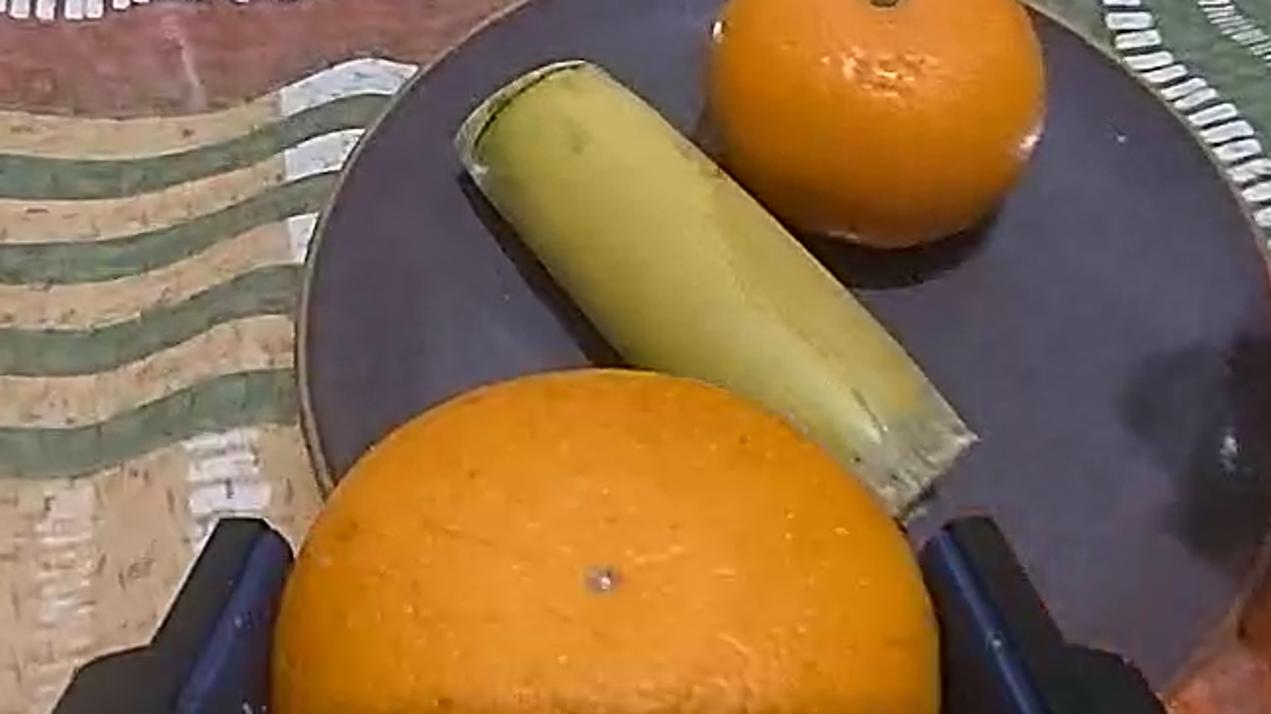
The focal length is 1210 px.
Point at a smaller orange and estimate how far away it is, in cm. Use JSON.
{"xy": [875, 79], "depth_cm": 21.0}
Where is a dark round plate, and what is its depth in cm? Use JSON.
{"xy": [1117, 339], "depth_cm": 22.8}
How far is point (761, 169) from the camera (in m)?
0.223
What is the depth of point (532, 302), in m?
0.227
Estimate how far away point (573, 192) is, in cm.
21.8
